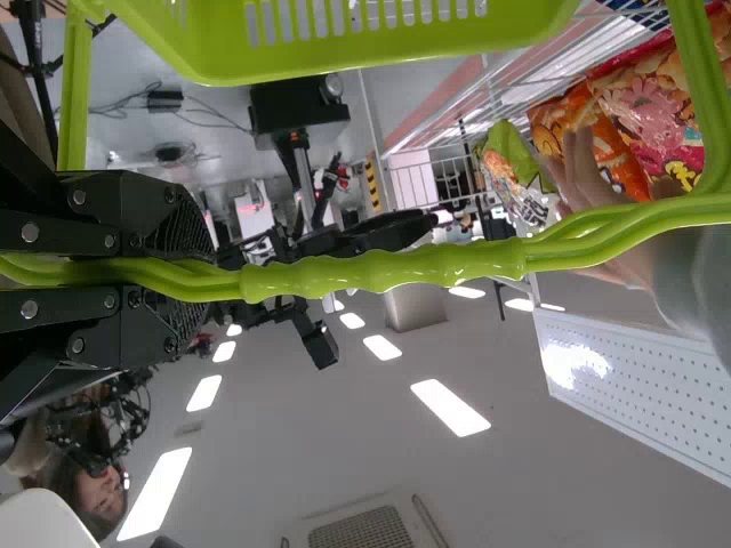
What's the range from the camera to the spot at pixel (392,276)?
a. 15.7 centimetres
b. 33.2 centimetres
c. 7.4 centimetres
a. 15.7 centimetres
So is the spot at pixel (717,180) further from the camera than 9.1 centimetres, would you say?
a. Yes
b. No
a. Yes
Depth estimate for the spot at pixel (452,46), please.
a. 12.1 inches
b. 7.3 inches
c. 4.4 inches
a. 12.1 inches
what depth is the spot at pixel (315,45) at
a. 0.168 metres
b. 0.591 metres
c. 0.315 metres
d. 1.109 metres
c. 0.315 metres
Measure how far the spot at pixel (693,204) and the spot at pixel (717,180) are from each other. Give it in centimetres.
1.6 centimetres
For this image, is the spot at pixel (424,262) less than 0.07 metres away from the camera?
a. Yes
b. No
b. No
